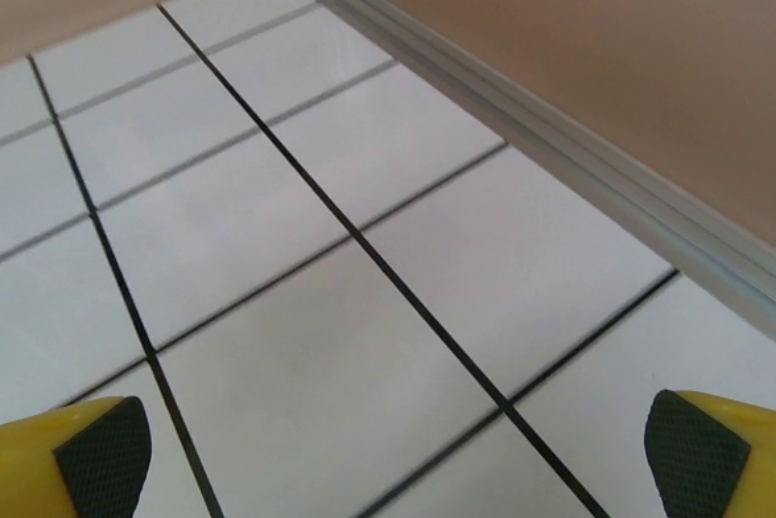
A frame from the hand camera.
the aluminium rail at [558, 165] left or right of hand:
Right
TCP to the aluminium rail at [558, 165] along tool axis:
6.8 in
